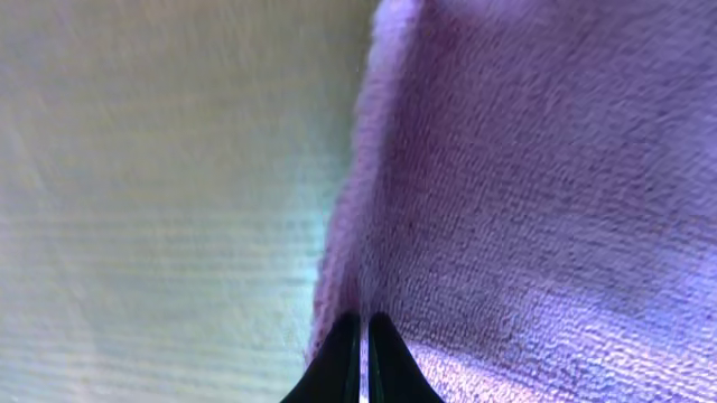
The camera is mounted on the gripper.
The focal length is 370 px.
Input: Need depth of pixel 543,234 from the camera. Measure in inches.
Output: 3.4 inches
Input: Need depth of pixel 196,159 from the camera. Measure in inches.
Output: 4.0 inches
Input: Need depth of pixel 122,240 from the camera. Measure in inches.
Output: 4.7 inches
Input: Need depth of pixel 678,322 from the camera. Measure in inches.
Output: 3.2 inches
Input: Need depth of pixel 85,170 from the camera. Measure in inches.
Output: 4.5 inches
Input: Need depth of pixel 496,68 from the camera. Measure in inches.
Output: 3.1 inches
